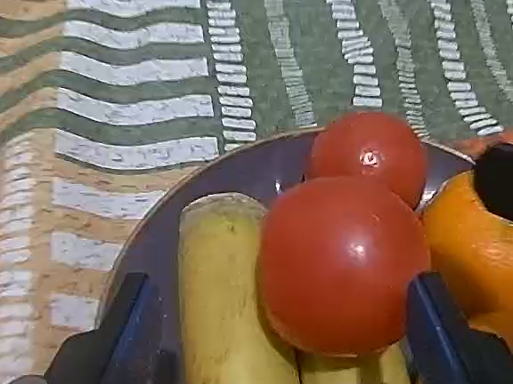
From the camera's view, would pushing the red tomato at column 341, row 247 on its left side make it slide toward the orange at column 495, row 263?
=> yes
Which image direction, right or left, takes a centred tool toward the orange at column 495, row 263?
=> right
